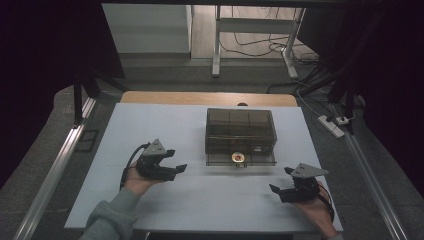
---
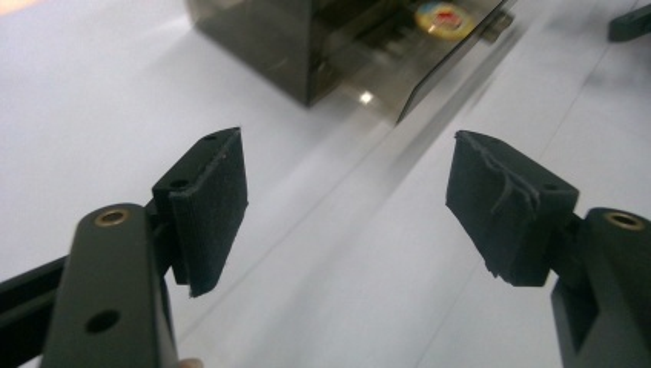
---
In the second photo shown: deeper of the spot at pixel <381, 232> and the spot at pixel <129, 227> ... spot at pixel <381, 232>
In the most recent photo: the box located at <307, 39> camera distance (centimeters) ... 19
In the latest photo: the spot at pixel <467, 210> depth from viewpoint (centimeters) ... 10
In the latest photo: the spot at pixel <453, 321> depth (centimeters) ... 17
